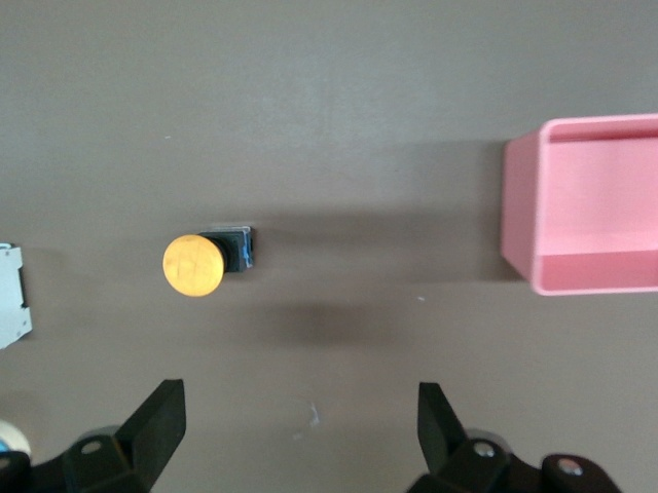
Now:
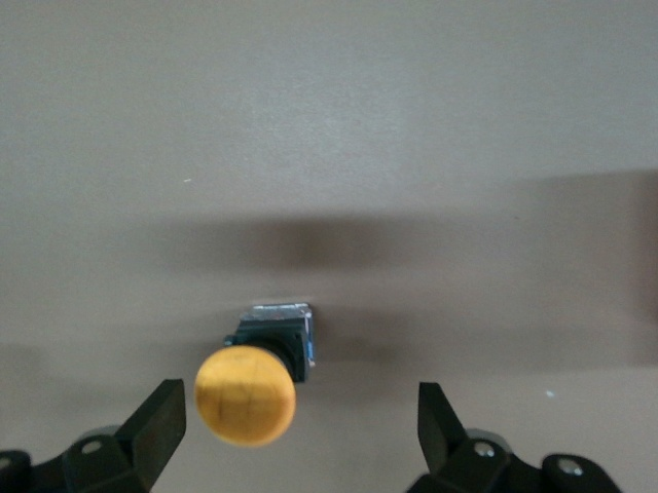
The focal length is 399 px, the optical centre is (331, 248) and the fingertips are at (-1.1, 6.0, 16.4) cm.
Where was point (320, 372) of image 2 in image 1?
[258, 275]
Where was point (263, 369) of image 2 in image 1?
[203, 247]
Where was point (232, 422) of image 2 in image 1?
[185, 280]
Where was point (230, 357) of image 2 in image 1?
[184, 240]
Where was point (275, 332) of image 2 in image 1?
[220, 236]
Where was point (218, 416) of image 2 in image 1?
[177, 276]
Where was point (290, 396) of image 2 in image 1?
[219, 265]
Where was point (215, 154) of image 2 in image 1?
[186, 119]
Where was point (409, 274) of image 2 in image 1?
[320, 209]
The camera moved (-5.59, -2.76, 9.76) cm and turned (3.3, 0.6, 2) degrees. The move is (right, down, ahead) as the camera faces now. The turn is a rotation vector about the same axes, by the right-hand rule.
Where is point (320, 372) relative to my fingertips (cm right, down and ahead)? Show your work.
In image 1: (258, 275)
Lens distortion: small
Corrected for the turn = (258, 275) rotated by (-3.3, -0.6, -2) degrees = (255, 301)
Parallax in y = 301 − 372 = -71 px
Pixels from centre = 301 − 248 = 53 px
Depth = (focal length × move down − pixels from centre × move ahead) / parallax = (399 × (-2.76) − 53 × 9.76) / (-71) = (-1101.24 − 517.28) / (-71) = -1618.52 / (-71) = 22.8 cm
Right of the camera = (x − centre x) × depth / focal length = (320 − 331) × 22.8 / 399 = -0.6 cm
Down from the camera = (y − centre y) × depth / focal length = (372 − 248) × 22.8 / 399 = 7.1 cm
Offset = (right, down, depth) − fingertips = (-0.6, 7.1, 22.8) − (-1.1, 6.0, 16.4) = (0.5, 1.1, 6.4) cm
If I closed now, would that point be between the fingertips? no
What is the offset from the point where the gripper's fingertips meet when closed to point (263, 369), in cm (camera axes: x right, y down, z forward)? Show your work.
In image 1: (203, 247)
Lens distortion: small
Corrected for the turn = (203, 247) rotated by (-3.3, -0.6, -2) degrees = (199, 275)
Parallax in y = 275 − 369 = -94 px
Pixels from centre = 275 − 248 = 27 px
Depth = (focal length × move down − pixels from centre × move ahead) / parallax = (399 × (-2.76) − 27 × 9.76) / (-94) = (-1101.24 − 263.52) / (-94) = -1364.76 / (-94) = 14.5 cm
Right of the camera = (x − centre x) × depth / focal length = (263 − 331) × 14.5 / 399 = -2.5 cm
Down from the camera = (y − centre y) × depth / focal length = (369 − 248) × 14.5 / 399 = 4.4 cm
Offset = (right, down, depth) − fingertips = (-2.5, 4.4, 14.5) − (-1.1, 6.0, 16.4) = (-1.4, -1.6, -1.9) cm
If I closed now, would that point be between the fingertips? maybe
